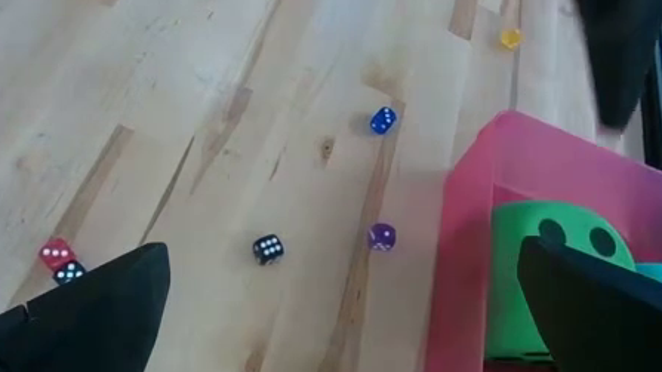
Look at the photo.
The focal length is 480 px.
What depth would a depth sensor at the camera report for the point at (539, 160) (centimeters)? Answer in JSON. Answer: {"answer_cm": 34.1}
What's the length of the vector from the point at (507, 310) to the point at (539, 160) (centimeters)? Answer in JSON. Answer: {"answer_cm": 13.6}
How far do you reckon the point at (187, 268) is from the point at (12, 125) (centimeters)? Answer in JSON. Answer: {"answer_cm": 13.0}
From where this photo was taken, how far away is the point at (12, 125) (centimeters)? Answer in JSON. Answer: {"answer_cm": 26.6}
Which one is less deep in the scene, the point at (507, 310) or the point at (393, 291)? Answer in JSON. Answer: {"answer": "point at (507, 310)"}
